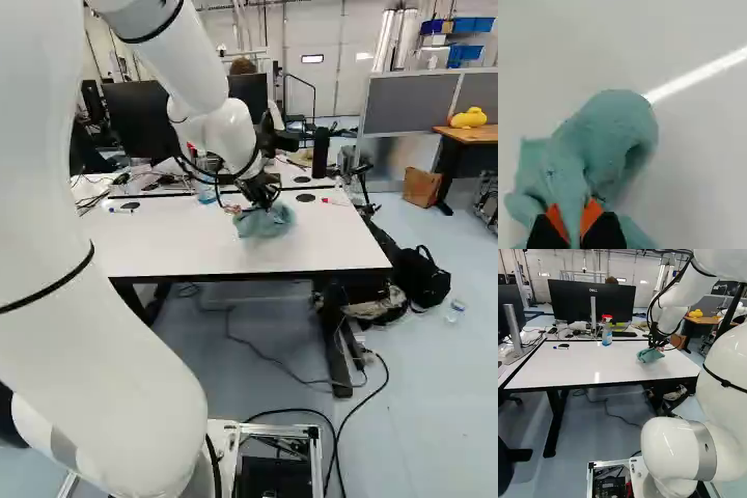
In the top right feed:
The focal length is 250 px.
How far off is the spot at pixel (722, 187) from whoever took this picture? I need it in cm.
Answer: 29.6 cm
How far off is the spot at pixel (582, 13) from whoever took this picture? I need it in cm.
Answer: 39.1 cm
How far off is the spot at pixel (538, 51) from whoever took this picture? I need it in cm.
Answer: 36.8 cm
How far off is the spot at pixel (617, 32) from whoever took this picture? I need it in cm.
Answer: 37.7 cm
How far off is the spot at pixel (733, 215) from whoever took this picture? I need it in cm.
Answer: 28.4 cm
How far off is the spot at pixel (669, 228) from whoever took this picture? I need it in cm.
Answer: 27.7 cm
